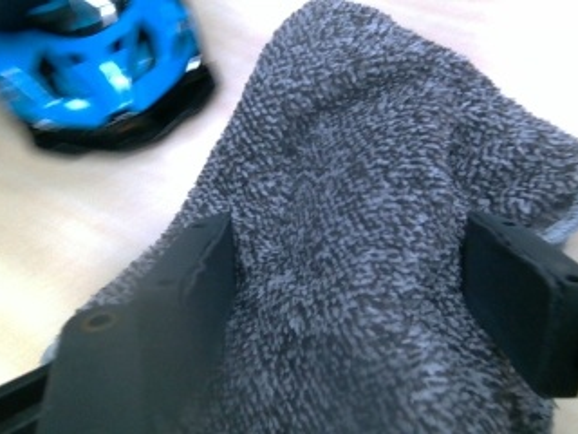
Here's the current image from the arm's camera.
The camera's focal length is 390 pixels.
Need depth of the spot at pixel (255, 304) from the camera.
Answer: About 9.3 cm
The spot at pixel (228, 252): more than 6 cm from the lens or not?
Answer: Yes
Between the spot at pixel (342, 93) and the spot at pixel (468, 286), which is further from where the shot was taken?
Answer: The spot at pixel (342, 93)
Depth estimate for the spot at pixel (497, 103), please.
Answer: About 10.7 cm
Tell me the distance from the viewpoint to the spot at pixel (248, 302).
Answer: About 9.4 cm
